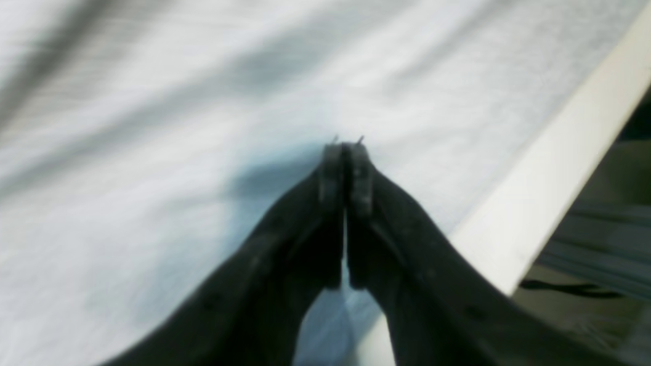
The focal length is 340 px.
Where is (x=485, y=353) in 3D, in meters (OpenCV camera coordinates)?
(0.024, 0.025, 0.047)

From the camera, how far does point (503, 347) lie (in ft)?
0.159

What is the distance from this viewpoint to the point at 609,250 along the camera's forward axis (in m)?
0.274

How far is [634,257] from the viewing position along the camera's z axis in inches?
9.92

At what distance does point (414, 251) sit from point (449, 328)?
18 mm

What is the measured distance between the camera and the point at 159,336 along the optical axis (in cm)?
5.7

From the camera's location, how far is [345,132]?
149mm

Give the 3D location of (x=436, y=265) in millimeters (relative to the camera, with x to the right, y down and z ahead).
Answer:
(23, 17, 67)

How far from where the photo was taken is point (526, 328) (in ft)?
0.171

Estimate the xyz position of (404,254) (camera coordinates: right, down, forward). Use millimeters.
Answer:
(17, 16, 72)

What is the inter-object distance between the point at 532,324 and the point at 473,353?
0.012 m

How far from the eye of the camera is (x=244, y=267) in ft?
0.231

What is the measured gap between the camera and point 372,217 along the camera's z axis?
0.085 m

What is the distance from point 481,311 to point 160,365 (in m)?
0.052

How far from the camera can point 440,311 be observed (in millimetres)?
58
